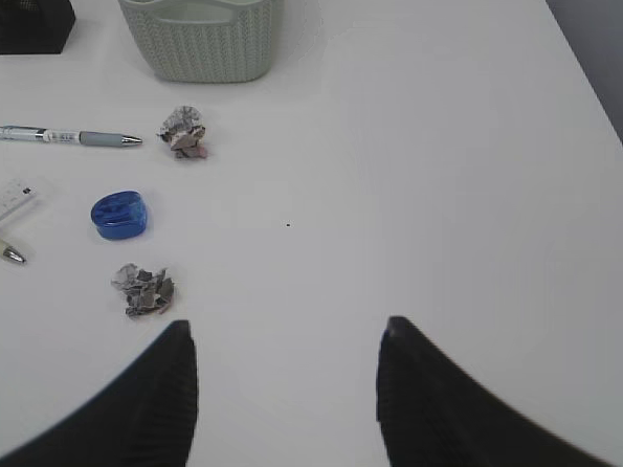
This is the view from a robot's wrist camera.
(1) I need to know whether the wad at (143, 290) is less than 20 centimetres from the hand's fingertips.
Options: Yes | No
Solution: No
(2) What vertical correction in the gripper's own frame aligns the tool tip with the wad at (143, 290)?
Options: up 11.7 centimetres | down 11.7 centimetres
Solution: down 11.7 centimetres
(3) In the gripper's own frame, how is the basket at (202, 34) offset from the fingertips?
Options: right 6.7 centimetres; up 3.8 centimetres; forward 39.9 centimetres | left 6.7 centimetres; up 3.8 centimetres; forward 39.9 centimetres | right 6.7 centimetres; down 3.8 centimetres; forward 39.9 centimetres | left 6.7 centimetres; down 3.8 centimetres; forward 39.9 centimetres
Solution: left 6.7 centimetres; up 3.8 centimetres; forward 39.9 centimetres
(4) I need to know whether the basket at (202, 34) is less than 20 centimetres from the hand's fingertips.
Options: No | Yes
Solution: No
